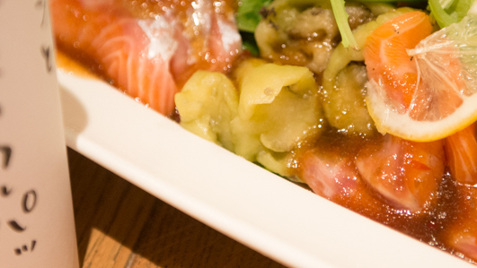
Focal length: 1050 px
For the raw fish slice at pixel (148, 24) and the lemon slice at pixel (452, 77), whose distance to the camera is larger? The raw fish slice
Camera-to-spot at pixel (214, 165) range? Roughly is fine. Don't use digits. Thirty-one centimetres
From this vantage point, how far off is the spot at pixel (206, 86)? Roughly is fine. Don't use digits. Thirty-four centimetres
How far is the lemon slice at pixel (452, 77) from the raw fish slice at pixel (148, 24)? Roughly is fine. Don't use digits. Eleven centimetres
In this picture, how far from the camera is the spot at pixel (331, 119)? Roughly is fine. Don't use digits. Thirty-four centimetres
What's the range from the camera to the spot at pixel (399, 132)? Roughly is fine. Don't use digits. Thirty-two centimetres
